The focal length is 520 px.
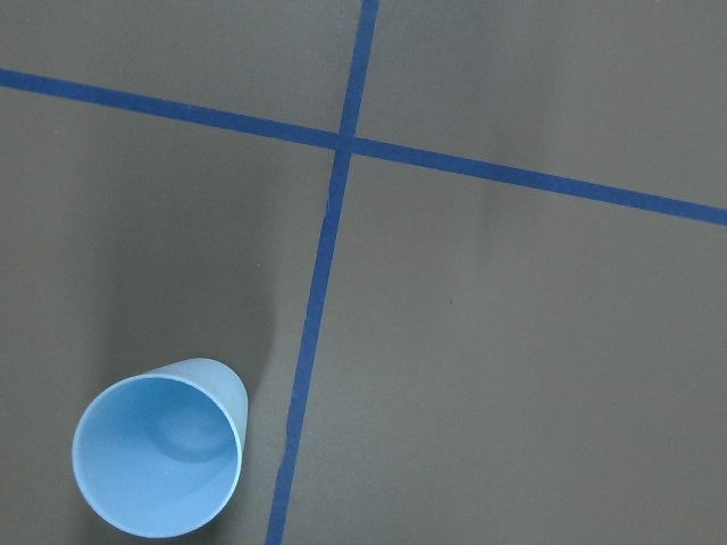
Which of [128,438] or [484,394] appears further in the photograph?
[484,394]

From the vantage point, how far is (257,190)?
324 mm

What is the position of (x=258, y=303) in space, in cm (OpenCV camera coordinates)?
(-6.6, 2.1, 32.8)

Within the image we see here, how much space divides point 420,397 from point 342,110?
0.19m

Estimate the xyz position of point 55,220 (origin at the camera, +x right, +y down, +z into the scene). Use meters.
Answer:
(-0.187, -0.030, 0.316)

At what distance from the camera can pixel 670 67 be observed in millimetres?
340

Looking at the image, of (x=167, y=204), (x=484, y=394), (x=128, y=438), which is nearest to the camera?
(x=128, y=438)

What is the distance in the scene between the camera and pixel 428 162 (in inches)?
13.04

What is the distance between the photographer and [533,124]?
33.5 centimetres

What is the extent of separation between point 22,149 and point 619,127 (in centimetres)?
37.2

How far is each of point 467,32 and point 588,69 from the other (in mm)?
82

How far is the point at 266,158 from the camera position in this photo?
1.062 ft

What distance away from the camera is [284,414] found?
0.33 metres

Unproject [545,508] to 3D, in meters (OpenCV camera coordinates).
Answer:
(0.121, 0.159, 0.349)

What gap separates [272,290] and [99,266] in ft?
0.34

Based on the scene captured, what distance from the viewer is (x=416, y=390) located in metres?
0.34

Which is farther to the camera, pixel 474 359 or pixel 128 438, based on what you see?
pixel 474 359

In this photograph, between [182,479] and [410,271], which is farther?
[410,271]

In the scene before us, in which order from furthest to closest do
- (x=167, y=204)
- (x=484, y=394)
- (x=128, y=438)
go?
1. (x=484, y=394)
2. (x=167, y=204)
3. (x=128, y=438)

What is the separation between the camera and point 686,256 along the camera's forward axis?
34.7 centimetres

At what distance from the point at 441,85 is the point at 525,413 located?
21.9cm

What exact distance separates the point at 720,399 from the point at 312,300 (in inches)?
11.18

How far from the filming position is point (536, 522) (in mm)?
349
